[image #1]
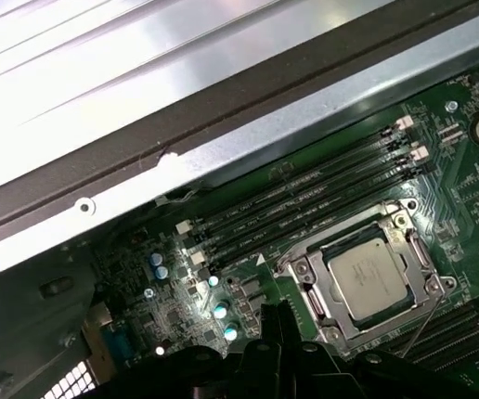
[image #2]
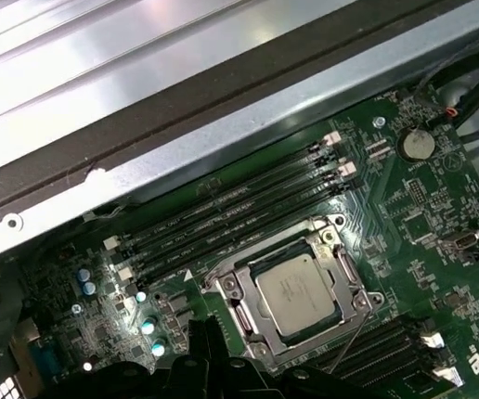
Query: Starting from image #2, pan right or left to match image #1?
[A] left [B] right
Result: [A]
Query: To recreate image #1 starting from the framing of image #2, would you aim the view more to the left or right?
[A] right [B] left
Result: [B]
